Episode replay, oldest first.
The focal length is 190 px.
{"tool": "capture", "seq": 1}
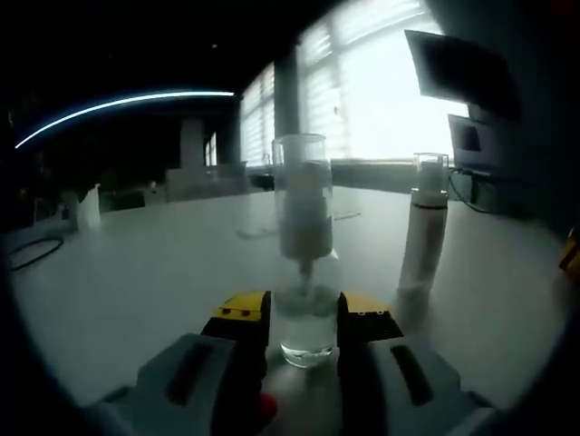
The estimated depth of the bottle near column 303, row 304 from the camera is nine centimetres.
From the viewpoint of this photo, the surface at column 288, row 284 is nine centimetres away.
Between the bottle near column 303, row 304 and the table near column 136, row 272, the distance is twenty-three centimetres.
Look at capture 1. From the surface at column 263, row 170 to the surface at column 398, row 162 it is two hundred twenty-three centimetres.
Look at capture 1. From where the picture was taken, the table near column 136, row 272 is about seventeen centimetres away.
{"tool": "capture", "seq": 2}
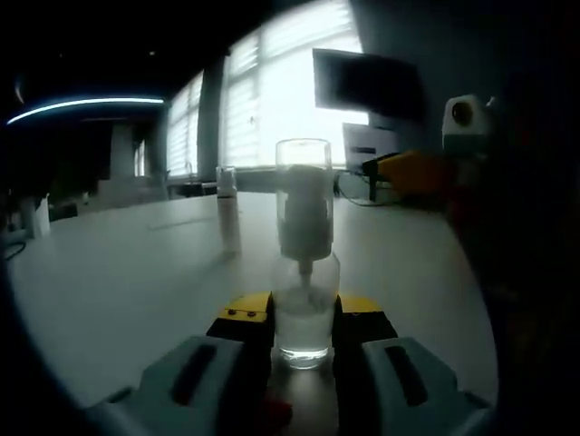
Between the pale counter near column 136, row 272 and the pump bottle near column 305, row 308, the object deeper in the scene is the pale counter.
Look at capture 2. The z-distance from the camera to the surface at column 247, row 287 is eighteen centimetres.
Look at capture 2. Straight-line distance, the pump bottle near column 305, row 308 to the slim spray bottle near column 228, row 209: twenty centimetres.
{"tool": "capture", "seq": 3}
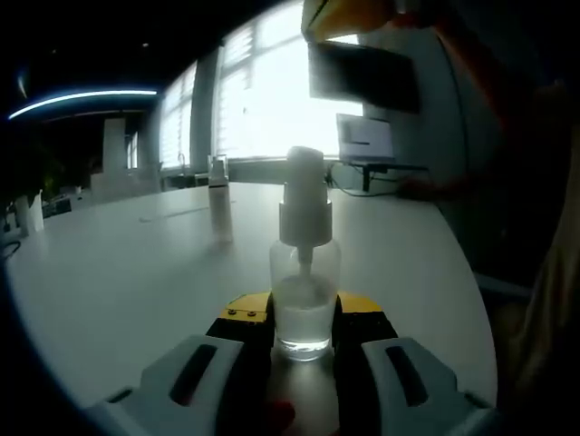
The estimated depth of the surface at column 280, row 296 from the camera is eight centimetres.
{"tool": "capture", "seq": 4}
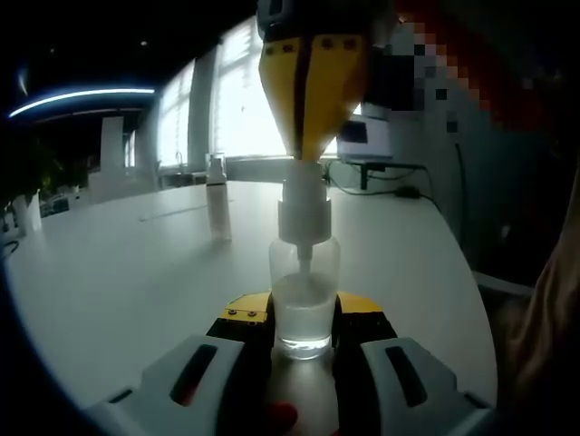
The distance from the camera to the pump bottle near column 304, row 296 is eight centimetres.
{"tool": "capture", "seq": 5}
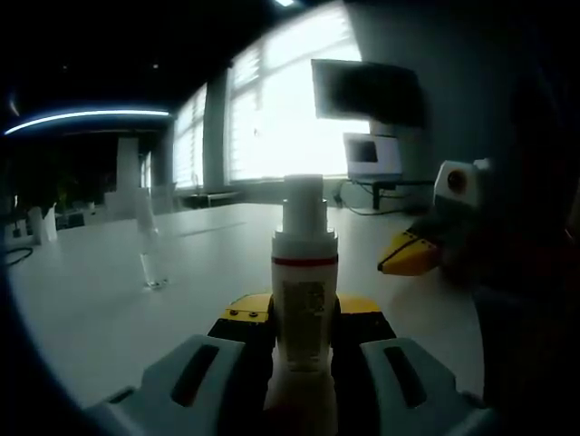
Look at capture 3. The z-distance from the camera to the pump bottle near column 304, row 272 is seven centimetres.
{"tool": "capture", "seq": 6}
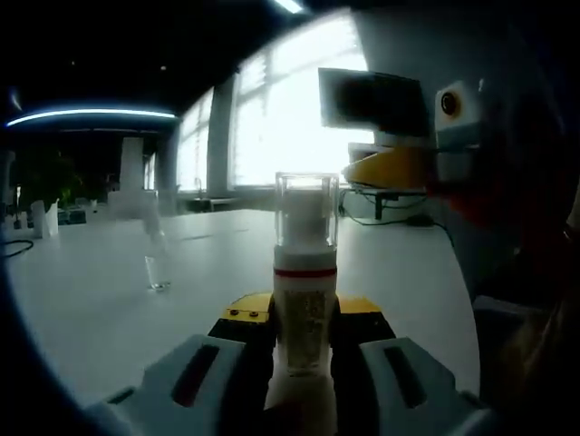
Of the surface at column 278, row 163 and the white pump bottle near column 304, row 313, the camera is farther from the surface at column 278, row 163.
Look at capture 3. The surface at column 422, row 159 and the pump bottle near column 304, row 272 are one hundred five centimetres apart.
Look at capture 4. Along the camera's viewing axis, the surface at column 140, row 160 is three hundred thirty-four centimetres out.
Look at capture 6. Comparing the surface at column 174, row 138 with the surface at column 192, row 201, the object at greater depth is the surface at column 174, row 138.
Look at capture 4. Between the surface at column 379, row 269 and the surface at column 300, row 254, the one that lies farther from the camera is the surface at column 379, row 269.
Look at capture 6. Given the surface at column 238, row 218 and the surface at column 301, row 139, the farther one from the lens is the surface at column 301, row 139.
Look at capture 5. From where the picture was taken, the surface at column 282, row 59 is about one hundred fifty-seven centimetres away.
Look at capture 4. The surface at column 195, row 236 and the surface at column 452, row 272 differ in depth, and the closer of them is the surface at column 452, row 272.
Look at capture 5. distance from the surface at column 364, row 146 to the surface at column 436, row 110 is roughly fifty-one centimetres
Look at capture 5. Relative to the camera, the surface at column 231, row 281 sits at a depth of twenty-two centimetres.
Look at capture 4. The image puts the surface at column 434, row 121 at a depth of sixty-eight centimetres.
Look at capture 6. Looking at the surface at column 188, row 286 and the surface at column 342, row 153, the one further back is the surface at column 342, row 153.
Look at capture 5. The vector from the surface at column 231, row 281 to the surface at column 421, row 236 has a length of twenty-two centimetres.
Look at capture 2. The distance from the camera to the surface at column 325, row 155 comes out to eight centimetres.
